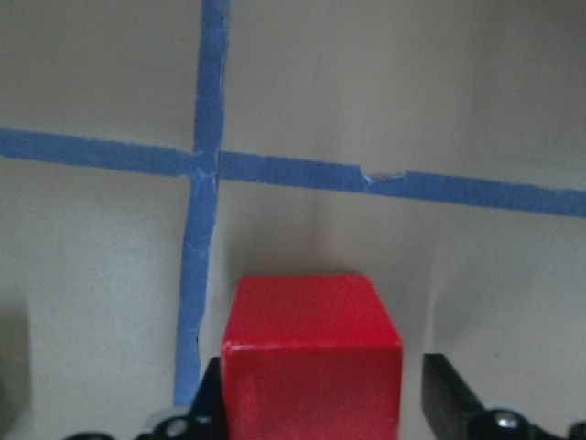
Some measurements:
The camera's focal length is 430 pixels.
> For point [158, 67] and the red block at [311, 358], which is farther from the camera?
Point [158, 67]
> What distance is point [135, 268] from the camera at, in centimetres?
Roughly 15.9 cm
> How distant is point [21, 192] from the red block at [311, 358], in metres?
Roughly 0.118 m
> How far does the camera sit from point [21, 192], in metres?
Roughly 0.151 m
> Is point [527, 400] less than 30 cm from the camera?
Yes
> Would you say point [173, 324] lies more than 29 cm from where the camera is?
No
